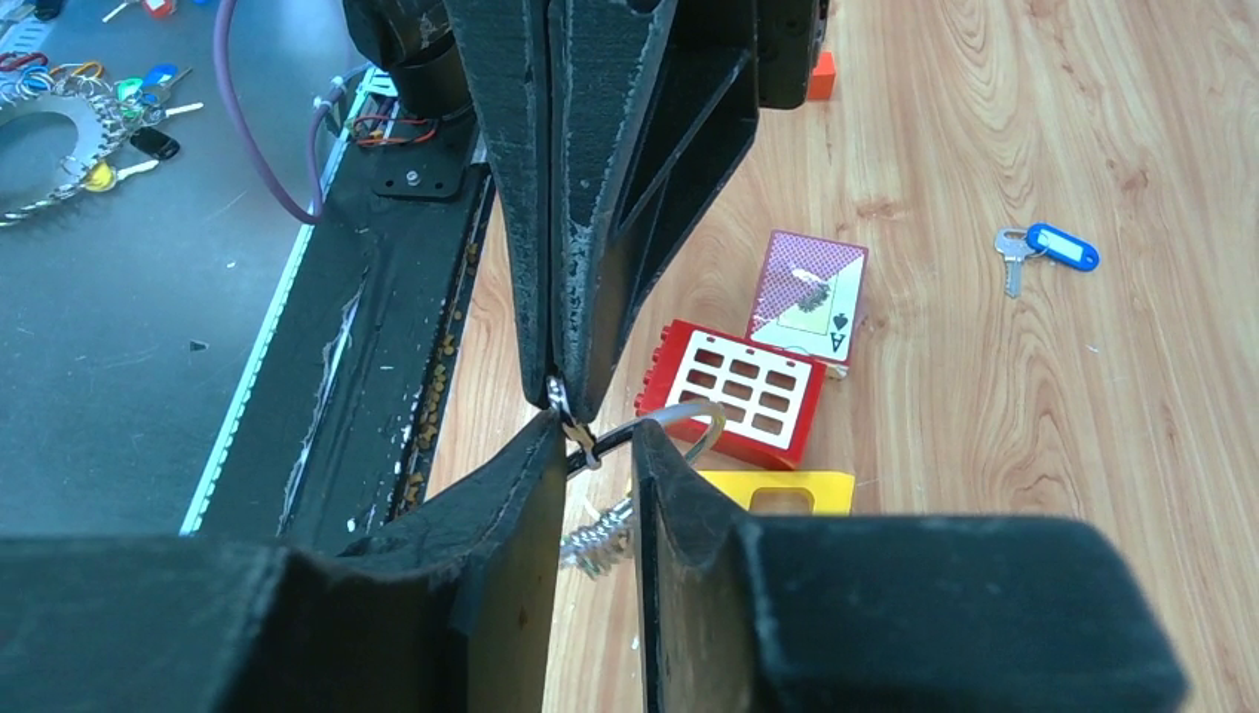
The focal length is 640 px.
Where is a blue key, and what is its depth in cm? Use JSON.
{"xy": [1051, 241], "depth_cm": 42.5}
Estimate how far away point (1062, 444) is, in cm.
37.5
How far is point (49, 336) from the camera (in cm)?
46.0
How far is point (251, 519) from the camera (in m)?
0.391
